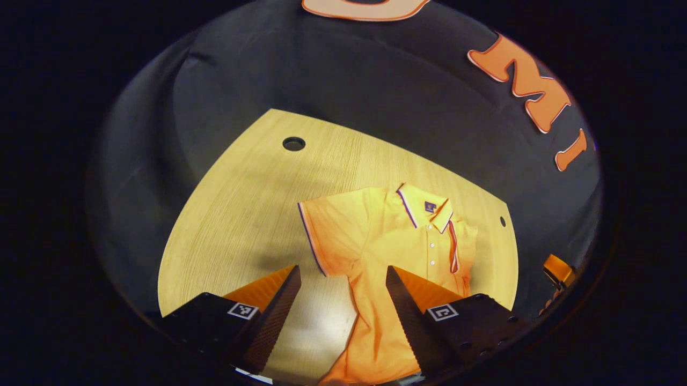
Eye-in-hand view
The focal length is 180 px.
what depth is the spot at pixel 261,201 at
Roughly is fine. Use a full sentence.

The depth of the spot at pixel 261,201 is 0.30 m.

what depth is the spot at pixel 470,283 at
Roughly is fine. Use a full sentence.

The depth of the spot at pixel 470,283 is 0.30 m.

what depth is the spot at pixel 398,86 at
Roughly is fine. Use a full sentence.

The depth of the spot at pixel 398,86 is 0.30 m.

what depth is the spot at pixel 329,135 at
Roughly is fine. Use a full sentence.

The depth of the spot at pixel 329,135 is 0.45 m.

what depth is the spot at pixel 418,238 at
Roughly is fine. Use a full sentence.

The depth of the spot at pixel 418,238 is 0.34 m.

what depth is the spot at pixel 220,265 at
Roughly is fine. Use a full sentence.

The depth of the spot at pixel 220,265 is 0.21 m.

